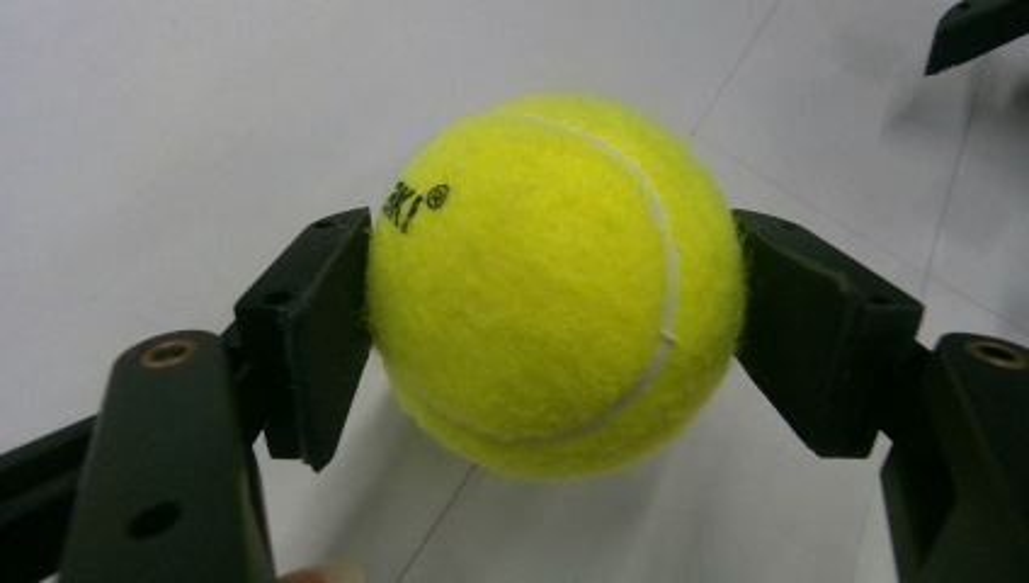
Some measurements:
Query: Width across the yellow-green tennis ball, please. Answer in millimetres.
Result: 53 mm.
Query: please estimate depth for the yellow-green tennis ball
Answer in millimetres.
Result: 62 mm.
